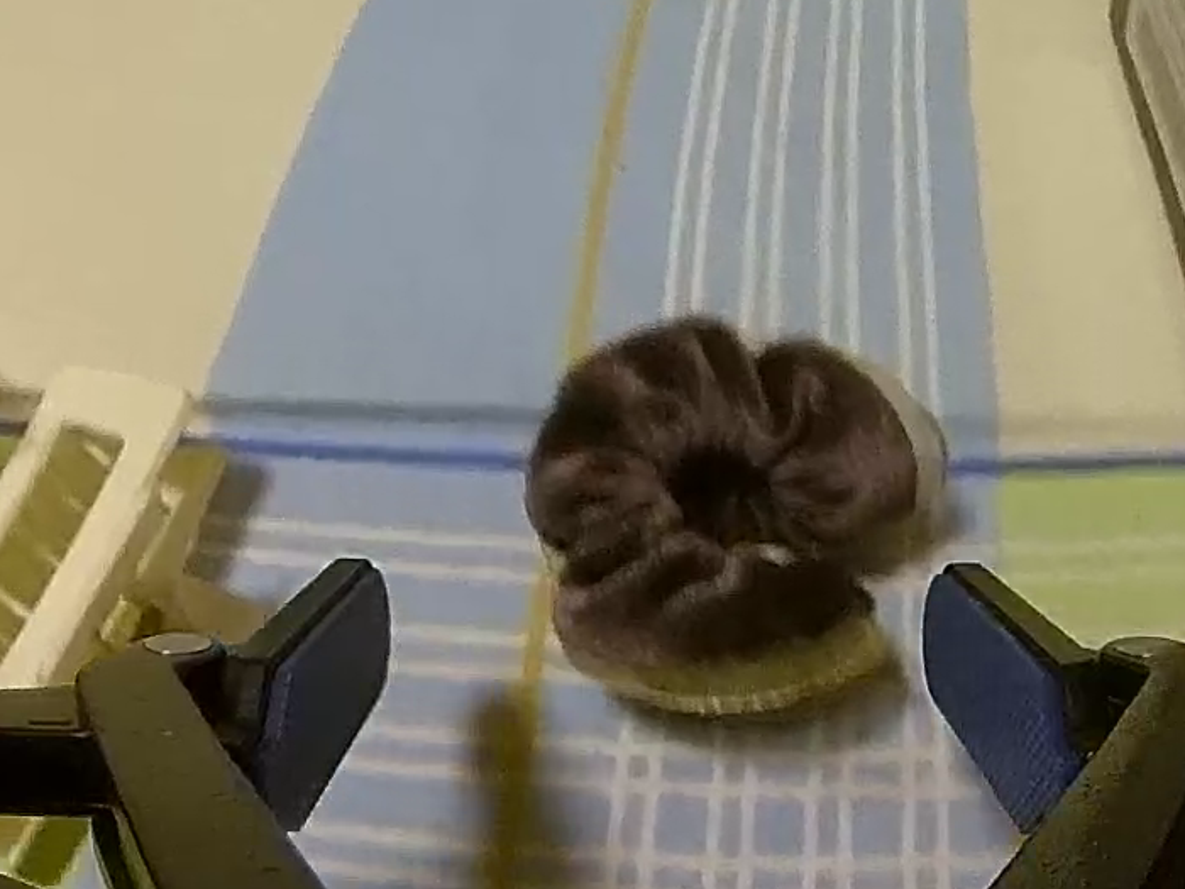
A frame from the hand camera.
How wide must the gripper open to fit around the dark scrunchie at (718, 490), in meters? 0.055m
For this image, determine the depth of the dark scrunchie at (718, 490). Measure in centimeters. 17.9cm
